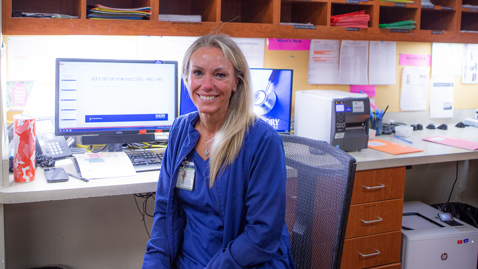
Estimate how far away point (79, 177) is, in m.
1.554
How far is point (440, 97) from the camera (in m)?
2.984
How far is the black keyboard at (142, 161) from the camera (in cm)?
179.4
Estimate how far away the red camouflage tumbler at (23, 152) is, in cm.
147.3
